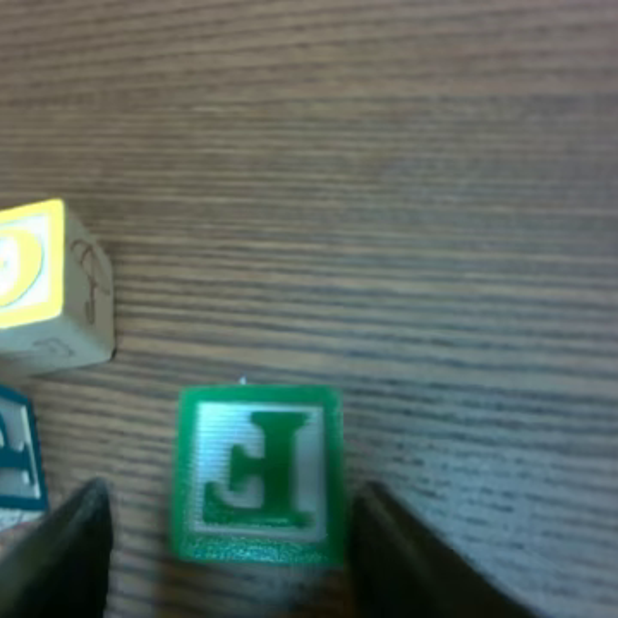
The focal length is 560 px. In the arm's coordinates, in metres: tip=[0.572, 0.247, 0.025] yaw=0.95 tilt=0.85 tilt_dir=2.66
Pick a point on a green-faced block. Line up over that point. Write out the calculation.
Green-faced block: at (254, 476)
Spot straight below the gripper: (226, 511)
Gap right in the picture ≈ 0.005 m
Gap up in the picture ≈ 0.005 m
Picture right, in the arm's axes = (cos(yaw), sin(yaw)) = (cos(0.95), sin(0.95)) = (0.582, 0.813)
Picture up, in the arm's axes = (-sin(yaw), cos(yaw)) = (-0.813, 0.582)
Move = gap right * picture right + gap up * picture up = 0.005 * (0.582, 0.813) + 0.005 * (-0.813, 0.582) = (-0.001, 0.007) m
Target = tip + move = (0.572, 0.247) + (-0.001, 0.007) = (0.571, 0.254) m
Length of the move = sqrt((-0.001)^2 + 0.007^2) = 0.007 m
Already lined up (within 0.02 m)? 0.007 < 0.02, so yes
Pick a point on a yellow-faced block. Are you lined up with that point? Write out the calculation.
Yellow-faced block: at (19, 284)
Spot straight below the gripper: (226, 511)
Gap right in the picture ≈ -0.045 m
Gap up in the picture ≈ 0.046 m
Picture right, in the arm's axes = (cos(yaw), sin(yaw)) = (cos(0.95), sin(0.95)) = (0.582, 0.813)
Picture up, in the arm's axes = (-sin(yaw), cos(yaw)) = (-0.813, 0.582)
Move = gap right * picture right + gap up * picture up = -0.045 * (0.582, 0.813) + 0.046 * (-0.813, 0.582) = (-0.064, -0.010) m
Target = tip + move = (0.572, 0.247) + (-0.064, -0.010) = (0.508, 0.237) m
Length of the move = sqrt((-0.064)^2 + (-0.010)^2) = 0.065 m
Lined up (within 0.02 m)? 0.065 >= 0.02, so no
